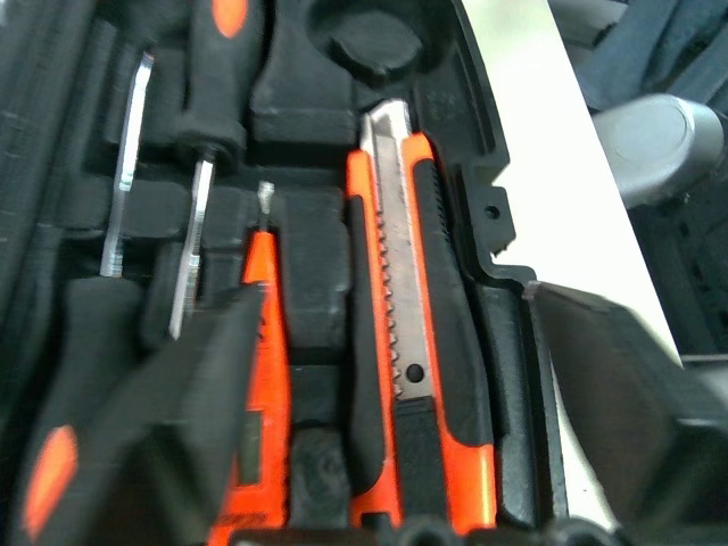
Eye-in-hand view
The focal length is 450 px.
measured depth of point x=455, y=264 ... 5.3 inches.
larger camera distance the utility knife at x=400, y=341 or point x=645, y=345 ... The utility knife at x=400, y=341.
the utility knife at x=400, y=341 ↔ the screwdrivers at x=197, y=216 distance ... 2.8 inches.
distance camera to the screwdrivers at x=197, y=216 ... 5.3 inches.
point x=130, y=44 camera range ... 6.2 inches.
closer to viewer point x=474, y=148 vs point x=476, y=379 ... Point x=476, y=379.
dist point x=316, y=404 to point x=645, y=345 ... 3.4 inches.
